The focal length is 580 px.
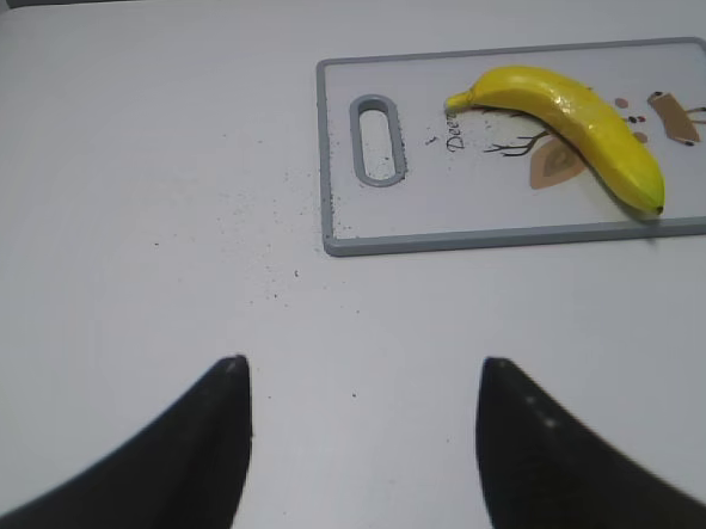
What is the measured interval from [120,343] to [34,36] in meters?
0.427

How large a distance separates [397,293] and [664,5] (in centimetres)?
42.9

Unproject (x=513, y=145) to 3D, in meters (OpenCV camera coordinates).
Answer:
(0.131, -0.098, 0.476)

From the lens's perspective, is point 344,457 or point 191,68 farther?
point 191,68

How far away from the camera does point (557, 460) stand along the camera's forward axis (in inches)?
3.21

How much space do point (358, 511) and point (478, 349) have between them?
0.122 metres

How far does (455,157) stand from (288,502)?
11.33 inches

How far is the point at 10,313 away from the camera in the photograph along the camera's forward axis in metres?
0.418

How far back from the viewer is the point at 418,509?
0.322 metres

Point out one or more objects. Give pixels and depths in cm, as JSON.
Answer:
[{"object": "banana", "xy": [572, 127], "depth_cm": 45.3}, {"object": "board", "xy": [468, 220], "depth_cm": 43.2}]

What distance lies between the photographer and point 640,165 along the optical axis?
413mm

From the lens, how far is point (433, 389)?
361mm

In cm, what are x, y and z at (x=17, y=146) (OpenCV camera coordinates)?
(-30.0, -10.6, 52.6)

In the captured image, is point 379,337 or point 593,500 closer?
point 593,500

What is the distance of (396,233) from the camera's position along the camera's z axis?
0.429 meters

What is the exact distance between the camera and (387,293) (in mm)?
405

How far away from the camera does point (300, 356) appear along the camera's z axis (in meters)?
0.381

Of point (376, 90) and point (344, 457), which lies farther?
point (376, 90)
